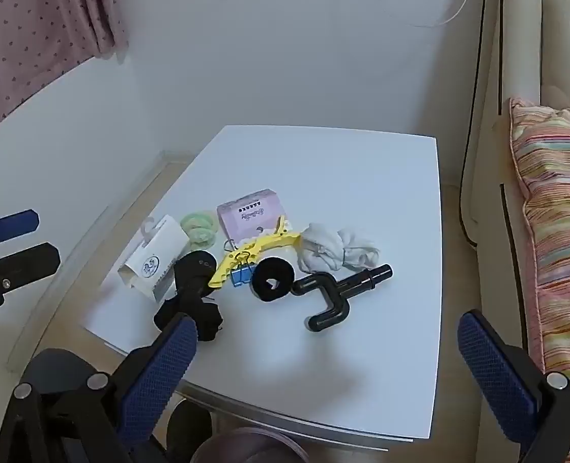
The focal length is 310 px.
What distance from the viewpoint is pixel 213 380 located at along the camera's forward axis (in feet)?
0.743

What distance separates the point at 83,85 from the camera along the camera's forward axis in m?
0.908

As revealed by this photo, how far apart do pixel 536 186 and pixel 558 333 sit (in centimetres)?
26.4

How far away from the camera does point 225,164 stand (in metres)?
0.429

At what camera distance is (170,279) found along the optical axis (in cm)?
29.1

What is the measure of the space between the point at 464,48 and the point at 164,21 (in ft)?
3.344

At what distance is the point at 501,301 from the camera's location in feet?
1.524

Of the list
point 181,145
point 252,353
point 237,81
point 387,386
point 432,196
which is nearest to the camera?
point 387,386

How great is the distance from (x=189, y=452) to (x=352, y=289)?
53.8 centimetres

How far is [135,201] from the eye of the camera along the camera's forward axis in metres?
1.268

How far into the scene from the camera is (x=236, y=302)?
274 mm

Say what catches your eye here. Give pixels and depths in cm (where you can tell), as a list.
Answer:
- black bent pipe (338, 292): 24.9 cm
- black ring (273, 280)
- pink box (252, 213): 32.3 cm
- crumpled white cloth (338, 247): 26.0 cm
- blue binder clip (241, 277): 27.9 cm
- white carton (155, 262): 26.3 cm

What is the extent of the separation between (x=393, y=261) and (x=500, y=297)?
367 mm

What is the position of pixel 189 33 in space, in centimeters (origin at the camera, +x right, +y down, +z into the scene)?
(-36.3, -69.8, 92.3)

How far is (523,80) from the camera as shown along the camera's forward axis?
465 mm

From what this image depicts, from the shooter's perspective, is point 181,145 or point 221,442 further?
point 181,145

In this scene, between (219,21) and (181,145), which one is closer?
(219,21)

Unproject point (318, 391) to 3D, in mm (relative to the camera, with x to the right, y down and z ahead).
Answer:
(22, 117, 208)
